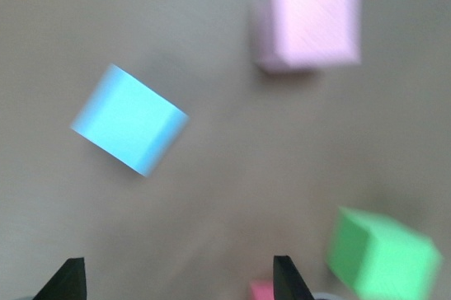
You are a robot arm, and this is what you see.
If this photo were flipped horizontally, would the green cube at pixel (384, 258) appear on the left or right side of the gripper?
=> Left
Treating the image as a 2D array with row 0 at the bottom, is the loose light blue block at pixel (130, 119) in a higher-numbered row than the loose pink block at pixel (310, 20)?
=> No
Would sliding the loose light blue block at pixel (130, 119) a little leftward in the image bring it nearer to the loose pink block at pixel (310, 20)?
=> No
The loose pink block at pixel (310, 20) lands on which side, right or left, if the image is flipped side-to-side?
=> Left
Exchanging the loose light blue block at pixel (130, 119) with the green cube at pixel (384, 258), does the loose light blue block at pixel (130, 119) travel toward the image's right or left side?
=> Right
If the photo is cropped starting at the upper edge, would the loose light blue block at pixel (130, 119) be removed before the green cube at pixel (384, 258)?
=> Yes
